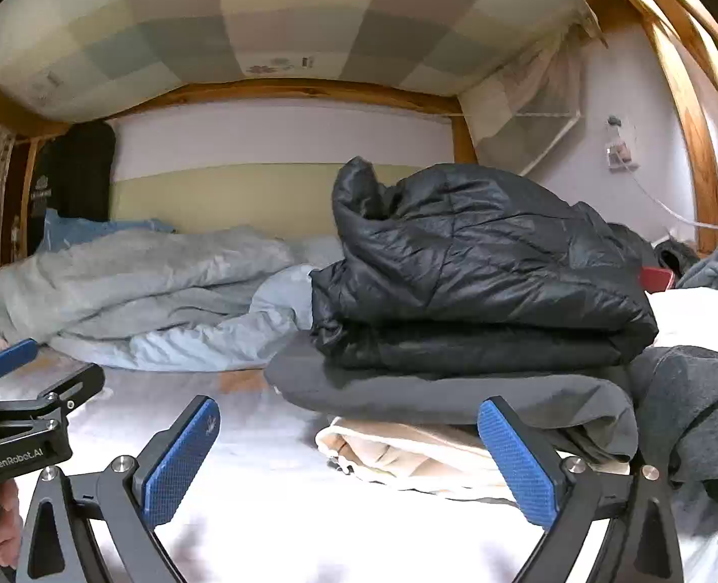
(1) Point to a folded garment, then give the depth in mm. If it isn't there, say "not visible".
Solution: (452,397), 209 mm
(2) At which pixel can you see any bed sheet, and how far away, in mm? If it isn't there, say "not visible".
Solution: (274,472), 271 mm
